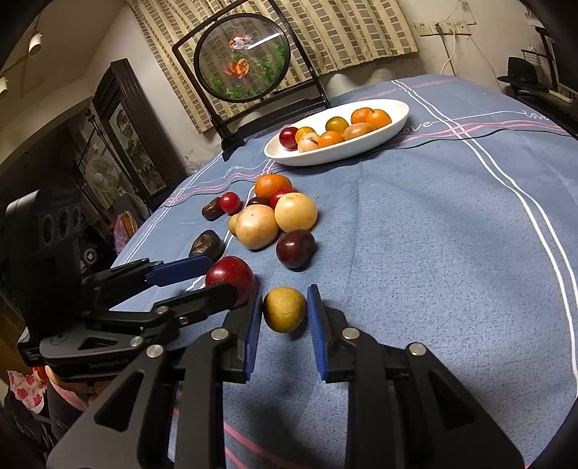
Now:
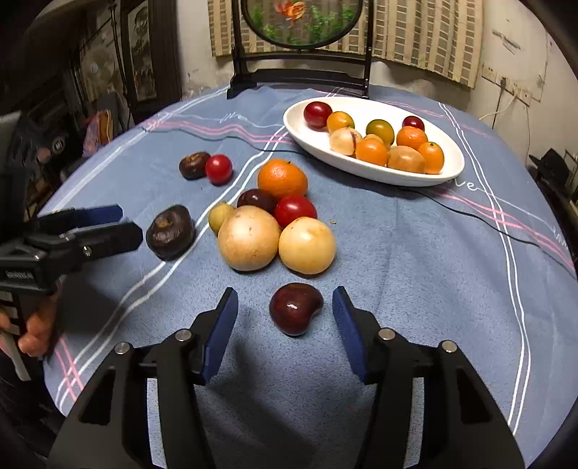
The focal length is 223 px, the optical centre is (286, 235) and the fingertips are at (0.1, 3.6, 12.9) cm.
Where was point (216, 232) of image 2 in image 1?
[234, 233]
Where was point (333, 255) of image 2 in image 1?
[315, 210]
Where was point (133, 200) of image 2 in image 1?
[174, 248]
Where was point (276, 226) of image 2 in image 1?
[270, 209]
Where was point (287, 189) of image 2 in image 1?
[274, 189]
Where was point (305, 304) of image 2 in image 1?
[296, 238]
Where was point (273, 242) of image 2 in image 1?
[271, 218]
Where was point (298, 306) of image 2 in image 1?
[294, 242]
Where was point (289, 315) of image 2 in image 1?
[288, 250]
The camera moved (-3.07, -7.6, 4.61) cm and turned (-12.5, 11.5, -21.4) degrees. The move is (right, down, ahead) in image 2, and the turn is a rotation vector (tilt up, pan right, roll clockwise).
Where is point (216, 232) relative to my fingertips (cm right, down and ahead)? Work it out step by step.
Match in image 1: (234, 233)
Lens distortion: small
Without the rotation = (234, 233) rotated by (12.5, -11.5, 21.4) degrees = (196, 152)
Shift in y = 152 - 232 = -80 px
Pixels from centre = 152 - 235 = -83 px
Depth = (focal length × move down - pixels from centre × move ahead) / shift = (223 × (-7.6) - (-83) × 4.61) / (-80) = (-1694.8 - (-382.63)) / (-80) = -1312.17 / (-80) = 16.4 cm
Right of the camera ≈ -5.4 cm
Down from the camera ≈ -0.2 cm
Offset = (right, down, depth) - fingertips = (-5.4, -0.2, 16.4) - (0.1, 3.6, 12.9) = (-5.5, -3.8, 3.5) cm
Would the fingertips close on that exact spot? no
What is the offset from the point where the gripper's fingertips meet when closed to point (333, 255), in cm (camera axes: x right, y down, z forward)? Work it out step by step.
Match in image 1: (315, 210)
Lens distortion: small
Without the rotation = (315, 210) rotated by (12.5, -11.5, 21.4) degrees = (288, 165)
Shift in y = 165 - 255 = -90 px
Pixels from centre = 165 - 235 = -70 px
Depth = (focal length × move down - pixels from centre × move ahead) / shift = (223 × (-7.6) - (-70) × 4.61) / (-90) = (-1694.8 - (-322.7)) / (-90) = -1372.1 / (-90) = 15.2 cm
Right of the camera = (x - centre x) × depth / focal length = (333 - 286) × 15.2 / 223 = 3.2 cm
Down from the camera = (y - centre y) × depth / focal length = (255 - 235) × 15.2 / 223 = 1.4 cm
Offset = (right, down, depth) - fingertips = (3.2, 1.4, 15.2) - (0.1, 3.6, 12.9) = (3.1, -2.2, 2.3) cm
Would the fingertips close on that exact spot? no
